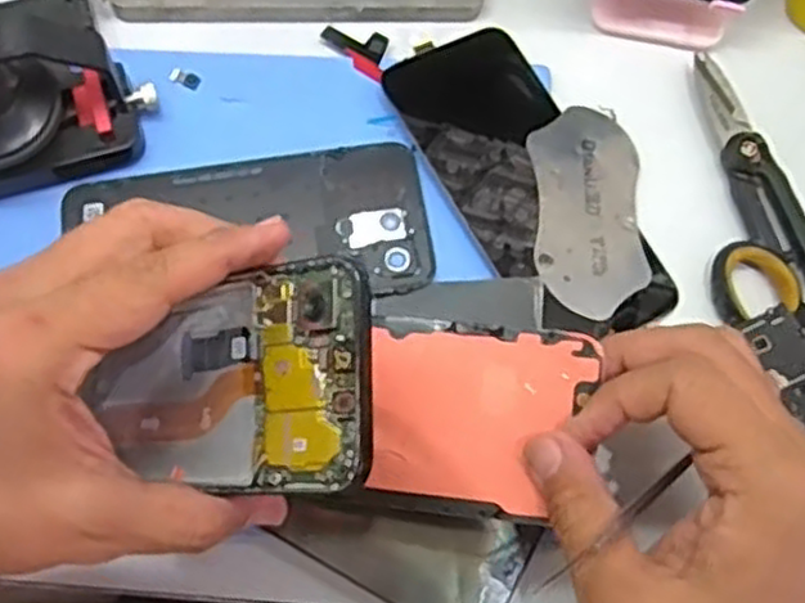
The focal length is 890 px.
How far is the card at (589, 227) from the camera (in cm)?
40.0
